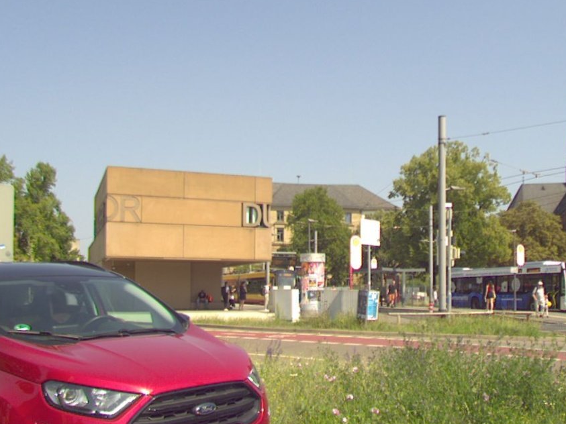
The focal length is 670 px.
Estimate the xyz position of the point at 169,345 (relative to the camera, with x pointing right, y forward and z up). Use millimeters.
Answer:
(-698, 4102, -795)

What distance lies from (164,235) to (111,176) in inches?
158

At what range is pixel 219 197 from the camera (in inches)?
1485

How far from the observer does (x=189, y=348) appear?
4238mm

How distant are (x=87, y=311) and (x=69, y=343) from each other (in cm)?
182

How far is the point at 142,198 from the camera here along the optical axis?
3640 centimetres

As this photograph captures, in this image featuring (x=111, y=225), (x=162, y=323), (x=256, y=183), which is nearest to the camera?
(x=162, y=323)

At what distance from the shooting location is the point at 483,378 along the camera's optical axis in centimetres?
685

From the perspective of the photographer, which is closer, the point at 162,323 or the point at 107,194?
the point at 162,323

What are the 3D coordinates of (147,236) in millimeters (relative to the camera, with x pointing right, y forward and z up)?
(-7255, 36219, -1320)

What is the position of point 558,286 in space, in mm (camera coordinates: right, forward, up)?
(16515, 39285, -4314)

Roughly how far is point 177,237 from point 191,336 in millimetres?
32628

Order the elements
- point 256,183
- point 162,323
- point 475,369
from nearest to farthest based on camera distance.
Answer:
point 162,323
point 475,369
point 256,183

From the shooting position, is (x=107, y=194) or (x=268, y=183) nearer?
(x=107, y=194)

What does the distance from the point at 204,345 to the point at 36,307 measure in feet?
8.97

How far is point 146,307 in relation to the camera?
511 centimetres

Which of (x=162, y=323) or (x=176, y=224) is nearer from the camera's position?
(x=162, y=323)

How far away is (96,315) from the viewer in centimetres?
576

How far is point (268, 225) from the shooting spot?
38.7 metres

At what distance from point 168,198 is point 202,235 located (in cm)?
264

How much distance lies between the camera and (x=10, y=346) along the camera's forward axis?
377 centimetres

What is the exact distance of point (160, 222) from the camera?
120ft

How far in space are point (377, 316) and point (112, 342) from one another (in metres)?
17.2
